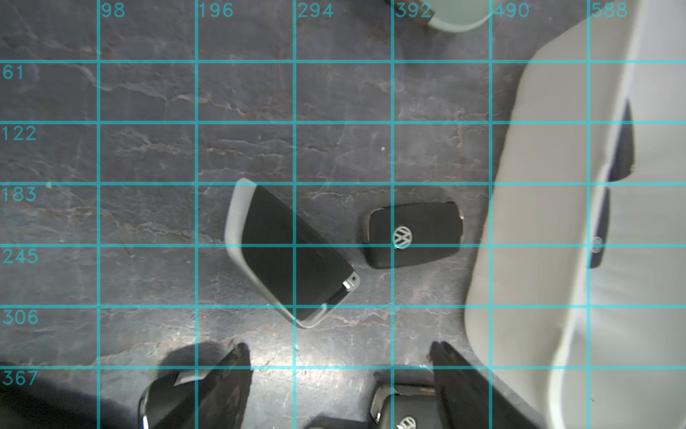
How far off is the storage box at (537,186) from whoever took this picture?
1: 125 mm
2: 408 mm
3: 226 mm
1
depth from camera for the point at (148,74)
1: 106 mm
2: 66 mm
1
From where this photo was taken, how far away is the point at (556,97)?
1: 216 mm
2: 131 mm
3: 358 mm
2
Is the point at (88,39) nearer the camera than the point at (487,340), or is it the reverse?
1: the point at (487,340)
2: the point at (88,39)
2
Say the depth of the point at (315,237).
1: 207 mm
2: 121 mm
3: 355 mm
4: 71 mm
2
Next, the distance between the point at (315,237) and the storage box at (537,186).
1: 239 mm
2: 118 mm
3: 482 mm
2
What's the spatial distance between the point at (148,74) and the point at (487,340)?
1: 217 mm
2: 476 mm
1
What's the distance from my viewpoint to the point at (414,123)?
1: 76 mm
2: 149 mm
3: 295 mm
2
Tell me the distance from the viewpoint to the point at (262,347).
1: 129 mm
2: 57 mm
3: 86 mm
1
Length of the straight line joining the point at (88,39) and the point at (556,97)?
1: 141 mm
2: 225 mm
2
